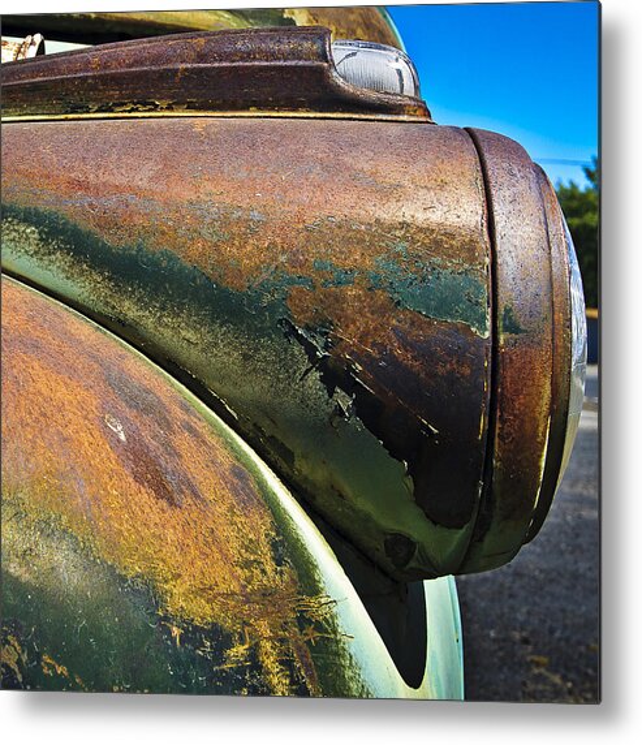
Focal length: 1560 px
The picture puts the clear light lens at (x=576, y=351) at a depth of 0.93m.
